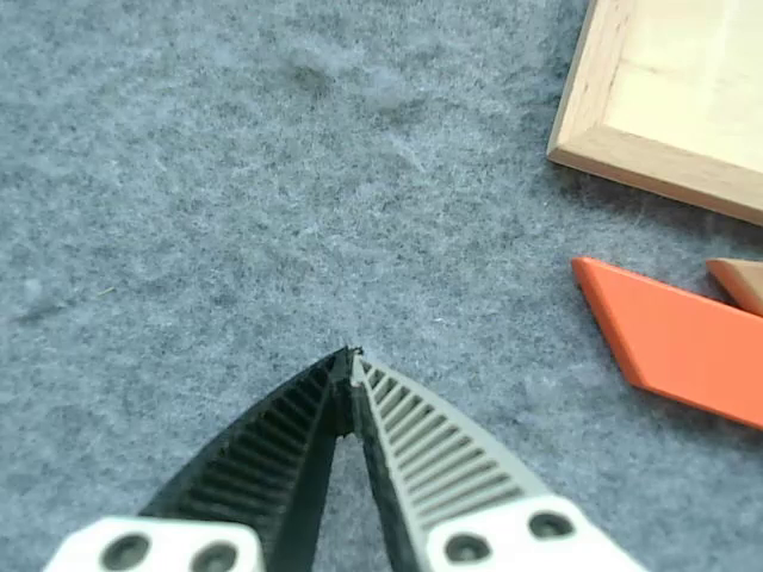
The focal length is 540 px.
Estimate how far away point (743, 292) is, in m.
0.13
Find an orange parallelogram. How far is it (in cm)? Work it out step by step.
Location: (680, 344)
Opposite edges: (651, 391), (686, 291)
Apparent size = sqrt((686 - 651)**2 + (391 - 291)**2) = 106 px
Actual size ~ 2.5 cm
Depth = focal length * actual size / apparent size = 540 * 2.5 / 106 = 12.7 cm
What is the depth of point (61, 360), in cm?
13.4
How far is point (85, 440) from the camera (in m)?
0.13
